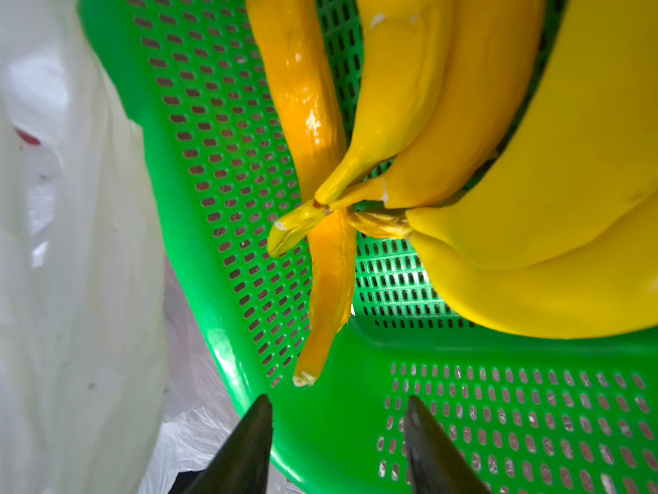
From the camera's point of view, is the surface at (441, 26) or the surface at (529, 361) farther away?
the surface at (529, 361)

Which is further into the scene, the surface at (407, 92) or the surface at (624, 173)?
the surface at (407, 92)

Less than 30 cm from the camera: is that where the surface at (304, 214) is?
yes

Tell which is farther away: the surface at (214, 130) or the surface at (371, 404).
the surface at (371, 404)

